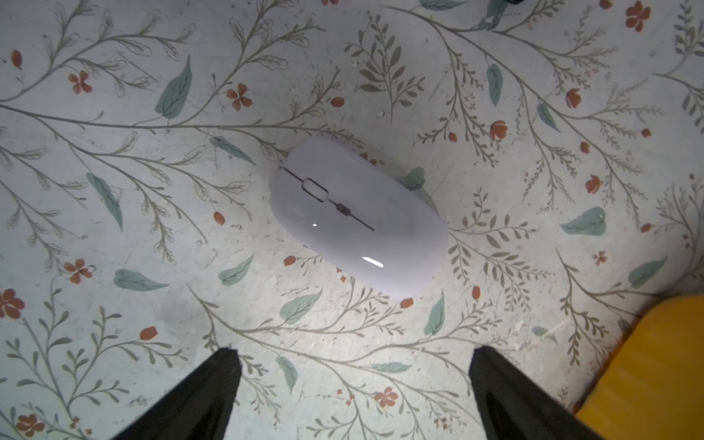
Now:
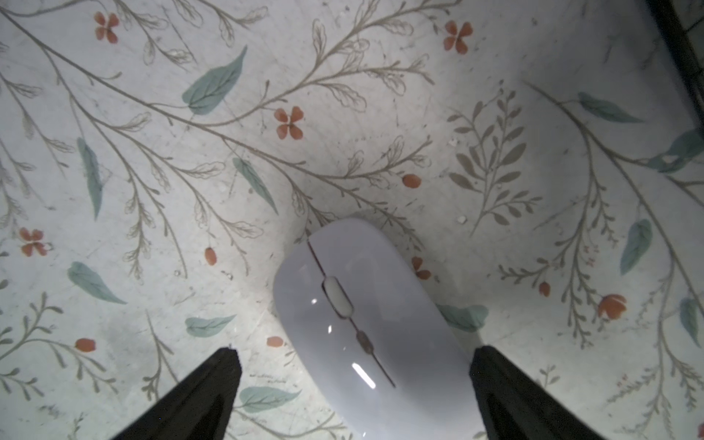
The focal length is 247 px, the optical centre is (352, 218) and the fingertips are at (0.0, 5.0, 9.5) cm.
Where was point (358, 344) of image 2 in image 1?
[339, 212]
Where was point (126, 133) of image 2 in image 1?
[123, 154]
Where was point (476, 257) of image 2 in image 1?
[401, 135]
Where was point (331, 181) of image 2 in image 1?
[284, 125]
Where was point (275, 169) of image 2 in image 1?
[242, 134]
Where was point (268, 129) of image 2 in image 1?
[226, 107]
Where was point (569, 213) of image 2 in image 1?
[446, 80]
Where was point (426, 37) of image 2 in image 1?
[308, 2]
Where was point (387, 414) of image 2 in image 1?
[378, 248]
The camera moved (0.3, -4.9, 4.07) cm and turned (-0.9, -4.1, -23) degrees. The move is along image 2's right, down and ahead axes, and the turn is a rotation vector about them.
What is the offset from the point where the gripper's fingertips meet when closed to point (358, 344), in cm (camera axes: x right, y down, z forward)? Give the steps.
Match in image 1: (339, 212)
Lens distortion: small
Without the rotation = (339, 212) rotated by (0.9, 4.1, 23) degrees = (360, 207)
Parallax in y = 207 − 344 = -137 px
Pixels from centre = 207 − 218 = -11 px
Depth = (focal length × move down − pixels from centre × move ahead) ÷ parallax = (247 × (-4.9) − (-11) × 4.07) ÷ (-137) = (-1210.3 − (-44.77)) ÷ (-137) = -1165.53 ÷ (-137) = 8.5 cm
Right of the camera ≈ 0.2 cm
Down from the camera ≈ 4.1 cm
From the fingertips = (right, down, depth) − fingertips = (0.2, 4.1, 8.5) − (0.0, 5.0, 9.5) = (0.2, -0.9, -1.0) cm
Between the fingers? maybe
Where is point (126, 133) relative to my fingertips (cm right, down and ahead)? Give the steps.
Match in image 1: (123, 154)
Lens distortion: small
Without the rotation = (123, 154) rotated by (0.9, 4.1, 23) degrees = (193, 77)
Parallax in x = 193 − 126 = 67 px
Pixels from centre = 193 − 352 = -159 px
Depth = (focal length × move right − pixels from centre × move ahead) ÷ parallax = (247 × 0.3 − (-159) × 4.07) ÷ 67 = (74.1 − (-647.13)) ÷ 67 = 721.23 ÷ 67 = 10.8 cm
Right of the camera ≈ -9.9 cm
Down from the camera ≈ -3.5 cm
From the fingertips = (right, down, depth) − fingertips = (-9.9, -3.5, 10.8) − (0.0, 5.0, 9.5) = (-9.9, -8.5, 1.3) cm
Between the fingers? no
